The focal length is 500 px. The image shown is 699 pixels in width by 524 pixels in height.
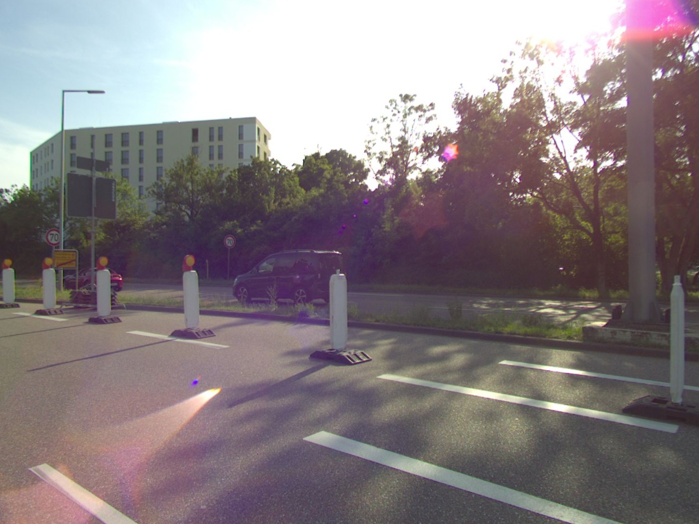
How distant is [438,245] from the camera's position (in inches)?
1065

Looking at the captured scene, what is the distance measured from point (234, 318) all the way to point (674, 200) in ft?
59.4

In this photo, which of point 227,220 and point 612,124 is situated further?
point 227,220

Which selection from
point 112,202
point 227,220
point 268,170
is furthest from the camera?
point 268,170

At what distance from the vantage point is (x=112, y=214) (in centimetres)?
1508

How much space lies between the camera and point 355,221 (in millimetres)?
28884

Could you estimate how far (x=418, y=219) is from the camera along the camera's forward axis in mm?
29437

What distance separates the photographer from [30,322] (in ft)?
38.3

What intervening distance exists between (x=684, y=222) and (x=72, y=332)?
2208cm

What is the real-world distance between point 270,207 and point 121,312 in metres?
24.1

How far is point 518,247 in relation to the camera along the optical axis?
2816 centimetres

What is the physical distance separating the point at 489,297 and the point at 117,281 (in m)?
16.6

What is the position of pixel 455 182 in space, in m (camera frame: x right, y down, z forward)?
(6.50, -4.76, 31.43)

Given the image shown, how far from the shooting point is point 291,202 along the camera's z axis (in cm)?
3605

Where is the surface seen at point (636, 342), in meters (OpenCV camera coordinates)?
(4.23, 1.14, 7.79)

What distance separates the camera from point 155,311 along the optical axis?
13.5 metres

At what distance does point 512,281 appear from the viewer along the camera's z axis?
26253 millimetres

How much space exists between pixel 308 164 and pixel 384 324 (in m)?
43.8

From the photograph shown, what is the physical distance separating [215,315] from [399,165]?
25.7 m

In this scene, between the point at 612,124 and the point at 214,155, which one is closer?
the point at 612,124

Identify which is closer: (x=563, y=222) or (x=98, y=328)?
(x=98, y=328)

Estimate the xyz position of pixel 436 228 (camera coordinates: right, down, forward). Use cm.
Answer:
(492, -188, 2883)

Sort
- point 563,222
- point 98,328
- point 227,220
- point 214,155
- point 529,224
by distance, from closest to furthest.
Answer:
point 98,328 < point 529,224 < point 563,222 < point 227,220 < point 214,155
